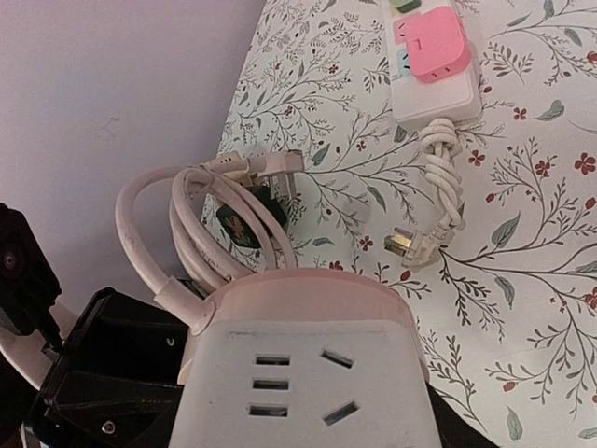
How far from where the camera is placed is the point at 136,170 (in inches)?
21.35

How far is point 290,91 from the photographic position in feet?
1.438

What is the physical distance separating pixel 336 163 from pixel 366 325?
29.2cm

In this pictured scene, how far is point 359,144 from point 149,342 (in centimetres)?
27.6

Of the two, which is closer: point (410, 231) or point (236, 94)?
point (410, 231)

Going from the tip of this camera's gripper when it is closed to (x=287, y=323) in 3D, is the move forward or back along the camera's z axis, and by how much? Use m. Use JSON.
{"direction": "back", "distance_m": 0.018}

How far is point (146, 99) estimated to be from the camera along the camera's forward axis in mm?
519

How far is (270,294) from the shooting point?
0.304 feet

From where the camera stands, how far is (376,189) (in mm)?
308

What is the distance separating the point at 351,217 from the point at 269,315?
0.249 m

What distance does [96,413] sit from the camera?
95 mm

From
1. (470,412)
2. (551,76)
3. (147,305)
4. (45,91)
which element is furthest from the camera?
(45,91)

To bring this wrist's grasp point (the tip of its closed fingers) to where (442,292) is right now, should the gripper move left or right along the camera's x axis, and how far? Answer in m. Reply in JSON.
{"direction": "right", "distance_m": 0.117}

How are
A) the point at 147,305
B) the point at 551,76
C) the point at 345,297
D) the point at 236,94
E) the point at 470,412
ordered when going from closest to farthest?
1. the point at 470,412
2. the point at 345,297
3. the point at 147,305
4. the point at 551,76
5. the point at 236,94

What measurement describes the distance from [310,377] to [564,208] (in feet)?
0.737

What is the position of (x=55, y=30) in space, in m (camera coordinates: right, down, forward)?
(-0.425, -0.334, 0.368)

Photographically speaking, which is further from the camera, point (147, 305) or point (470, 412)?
point (147, 305)

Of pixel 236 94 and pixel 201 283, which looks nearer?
pixel 201 283

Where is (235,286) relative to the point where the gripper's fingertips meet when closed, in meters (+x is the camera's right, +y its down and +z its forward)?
(-0.022, -0.032, 0.006)

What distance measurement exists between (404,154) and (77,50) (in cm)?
55.7

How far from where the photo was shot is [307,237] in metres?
0.370

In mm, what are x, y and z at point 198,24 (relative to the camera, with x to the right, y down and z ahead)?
(-206, -401, 538)

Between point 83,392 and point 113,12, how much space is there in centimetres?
61.5

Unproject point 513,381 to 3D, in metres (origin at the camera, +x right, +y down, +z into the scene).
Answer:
(0.161, 0.119, 0.181)

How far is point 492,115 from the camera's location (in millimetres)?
224

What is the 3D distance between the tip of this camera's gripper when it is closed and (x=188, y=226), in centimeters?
6.6

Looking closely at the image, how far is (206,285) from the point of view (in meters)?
0.104
